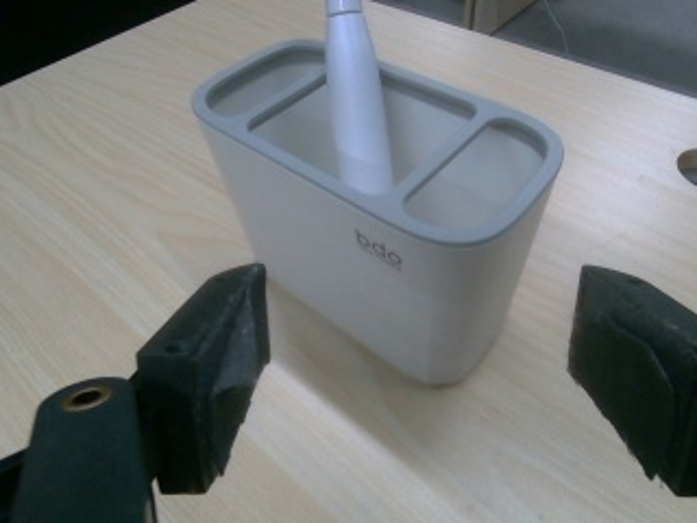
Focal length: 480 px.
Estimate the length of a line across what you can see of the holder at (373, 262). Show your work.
Real size ≈ 12.9 cm
Opposite edges: (293, 294), (435, 84)
Size in pixels = √((435 − 293)² + (294 − 84)²) = 254 px
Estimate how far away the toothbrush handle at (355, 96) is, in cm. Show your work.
Real size ≈ 2.2 cm
Opposite edges: (333, 100), (382, 93)
Size in pixels = √((382 − 333)² + (100 − 93)²) = 49 px
Depth = focal length × real size ÷ size in pixels = 480 × 2.2 ÷ 49 = 21.6 cm
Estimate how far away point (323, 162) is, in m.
0.237
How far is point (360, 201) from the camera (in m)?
0.157
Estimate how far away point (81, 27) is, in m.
0.701
